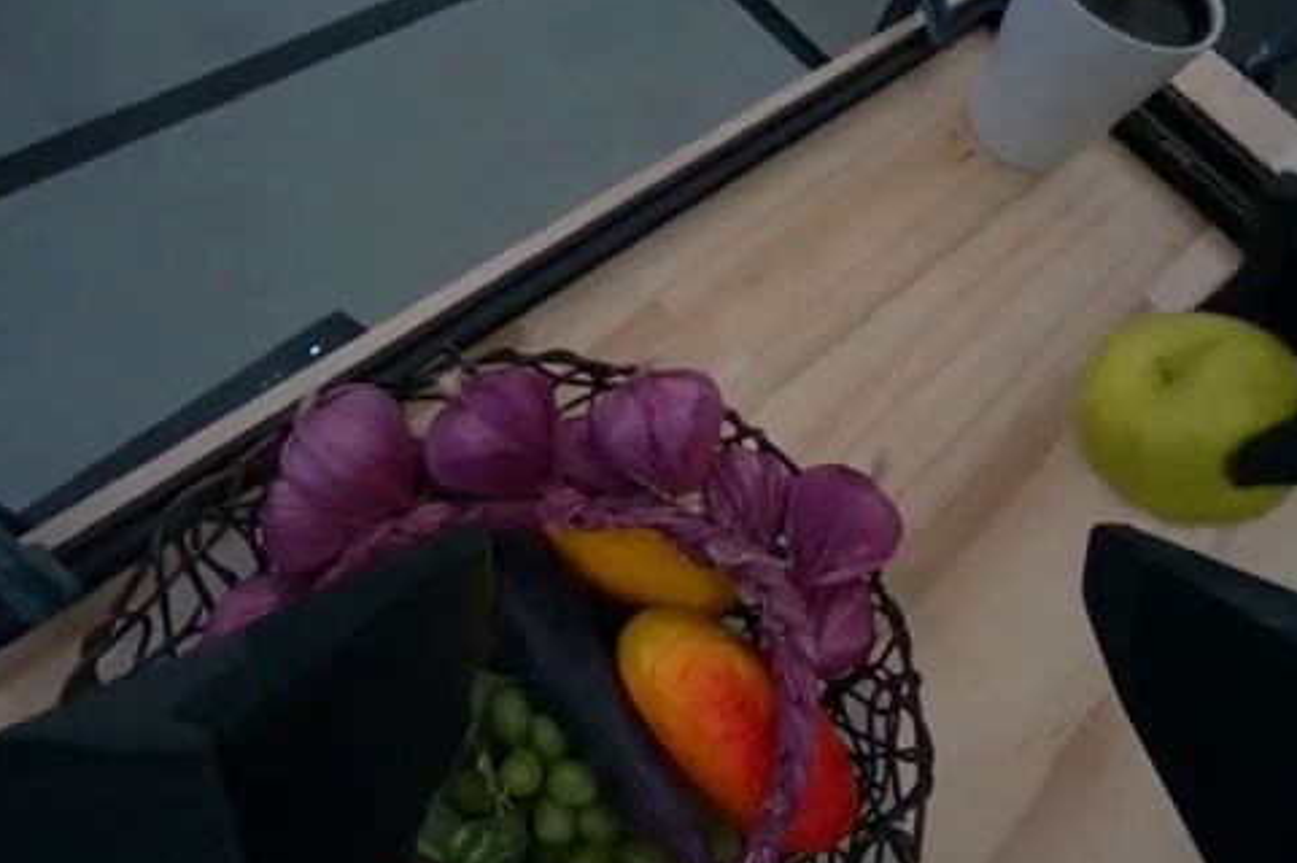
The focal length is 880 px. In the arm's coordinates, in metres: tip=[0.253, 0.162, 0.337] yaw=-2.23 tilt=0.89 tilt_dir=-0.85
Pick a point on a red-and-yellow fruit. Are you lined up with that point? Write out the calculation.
Red-and-yellow fruit: at (713, 702)
Spot straight below the gripper: (596, 805)
Gap right in the picture ≈ 0.039 m
Gap up in the picture ≈ 0.034 m
Picture right, in the arm's axes = (cos(yaw), sin(yaw)) = (cos(-2.23), sin(-2.23)) = (-0.612, -0.790)
Picture up, in the arm's axes = (-sin(yaw), cos(yaw)) = (0.790, -0.612)
Move = gap right · picture right + gap up · picture up = 0.039 · (-0.612, -0.790) + 0.034 · (0.790, -0.612) = (0.003, -0.052) m
New position = tip + move = (0.253, 0.162) + (0.003, -0.052) = (0.256, 0.110) m
Length of the move = √(0.003² + (-0.052)²) = 0.052 m
Lined up (within 0.02 m)? 0.052 ≥ 0.02, so no
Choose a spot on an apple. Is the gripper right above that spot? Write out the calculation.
Apple: at (1187, 411)
Spot straight below the gripper: (596, 805)
Gap right in the picture ≈ 0.172 m
Gap up in the picture ≈ 0.108 m
Picture right, in the arm's axes = (cos(yaw), sin(yaw)) = (cos(-2.23), sin(-2.23)) = (-0.612, -0.790)
Picture up, in the arm's axes = (-sin(yaw), cos(yaw)) = (0.790, -0.612)
Move = gap right · picture right + gap up · picture up = 0.172 · (-0.612, -0.790) + 0.108 · (0.790, -0.612) = (-0.020, -0.202) m
New position = tip + move = (0.253, 0.162) + (-0.020, -0.202) = (0.233, -0.040) m
Length of the move = √((-0.020)² + (-0.202)²) = 0.203 m
Lined up (within 0.02 m)? 0.203 ≥ 0.02, so no
